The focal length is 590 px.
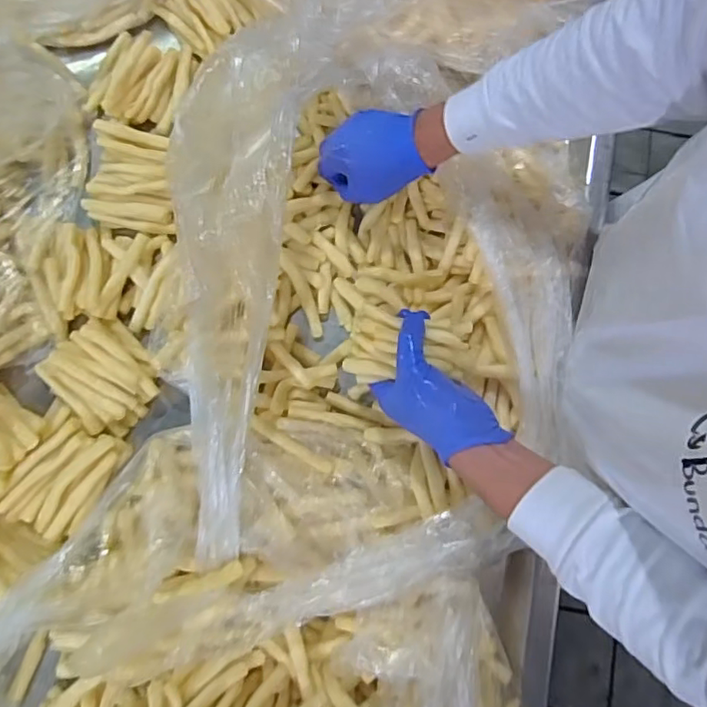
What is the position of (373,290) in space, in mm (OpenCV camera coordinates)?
(24, -71, 637)

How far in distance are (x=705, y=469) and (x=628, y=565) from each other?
0.452ft

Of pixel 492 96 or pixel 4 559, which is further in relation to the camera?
pixel 4 559

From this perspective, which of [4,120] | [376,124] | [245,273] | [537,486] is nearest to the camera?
[537,486]

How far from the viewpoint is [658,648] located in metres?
0.376

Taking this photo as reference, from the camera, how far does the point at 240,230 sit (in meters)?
0.512

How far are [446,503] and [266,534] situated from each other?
0.564 feet

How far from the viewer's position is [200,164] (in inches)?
22.72

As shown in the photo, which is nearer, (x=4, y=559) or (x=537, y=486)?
(x=537, y=486)

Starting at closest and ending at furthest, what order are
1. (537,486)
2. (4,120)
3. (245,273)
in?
(537,486)
(245,273)
(4,120)

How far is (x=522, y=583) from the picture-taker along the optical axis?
623 mm

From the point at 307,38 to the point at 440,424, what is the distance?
1.248 ft

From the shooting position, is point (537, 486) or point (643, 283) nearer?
point (643, 283)

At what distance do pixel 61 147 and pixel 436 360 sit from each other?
500 mm

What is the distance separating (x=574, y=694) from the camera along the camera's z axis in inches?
55.55

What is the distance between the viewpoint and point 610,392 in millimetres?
441

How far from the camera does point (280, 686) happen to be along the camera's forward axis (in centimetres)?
57.0

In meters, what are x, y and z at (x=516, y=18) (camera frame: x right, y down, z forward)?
(0.182, -0.375, 0.604)

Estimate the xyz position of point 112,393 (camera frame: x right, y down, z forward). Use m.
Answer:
(-0.240, 0.036, 0.639)

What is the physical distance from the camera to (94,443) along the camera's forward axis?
62.9 cm

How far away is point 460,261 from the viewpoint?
61.6 centimetres

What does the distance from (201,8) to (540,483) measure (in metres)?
0.640

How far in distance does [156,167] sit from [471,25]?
1.273 ft
